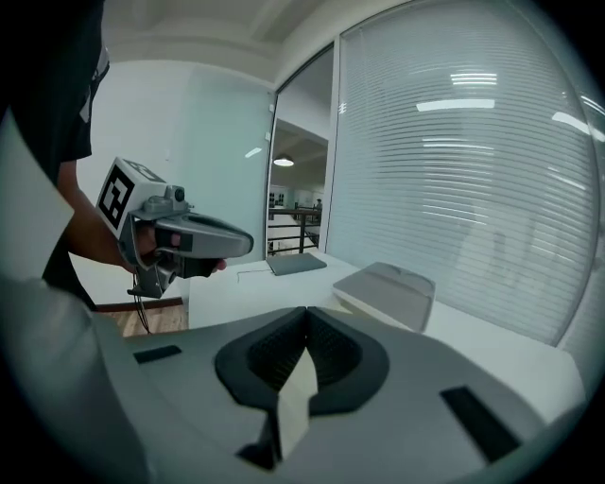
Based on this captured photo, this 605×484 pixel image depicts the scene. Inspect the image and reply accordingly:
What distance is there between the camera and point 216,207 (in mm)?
1187

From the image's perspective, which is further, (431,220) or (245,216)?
(245,216)

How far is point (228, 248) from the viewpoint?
144 mm

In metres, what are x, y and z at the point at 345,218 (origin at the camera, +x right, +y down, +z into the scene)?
(0.186, -0.091, 0.642)

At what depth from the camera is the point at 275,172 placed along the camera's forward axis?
331.0 cm

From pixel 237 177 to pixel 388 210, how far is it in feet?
4.307

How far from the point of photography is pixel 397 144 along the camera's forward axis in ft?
1.374

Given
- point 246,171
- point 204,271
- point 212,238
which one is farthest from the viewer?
point 246,171

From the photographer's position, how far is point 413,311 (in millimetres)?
212

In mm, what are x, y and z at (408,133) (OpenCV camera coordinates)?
(372, -377, 374)

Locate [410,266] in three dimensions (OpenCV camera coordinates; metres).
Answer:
(0.371, 0.097, 0.430)

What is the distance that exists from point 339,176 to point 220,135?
1209mm

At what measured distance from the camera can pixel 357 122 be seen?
52.6 cm

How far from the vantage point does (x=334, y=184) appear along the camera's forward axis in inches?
26.56

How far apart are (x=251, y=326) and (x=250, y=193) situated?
58.27 inches

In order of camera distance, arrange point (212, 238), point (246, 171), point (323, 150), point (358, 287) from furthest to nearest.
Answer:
point (323, 150) → point (246, 171) → point (358, 287) → point (212, 238)

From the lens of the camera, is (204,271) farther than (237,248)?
Yes

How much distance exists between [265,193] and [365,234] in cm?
120.1

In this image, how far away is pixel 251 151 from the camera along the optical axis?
1246mm

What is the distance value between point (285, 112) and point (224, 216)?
5.626ft

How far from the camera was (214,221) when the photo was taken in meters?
0.170

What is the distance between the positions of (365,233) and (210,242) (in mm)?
562

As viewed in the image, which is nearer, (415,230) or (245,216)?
(415,230)
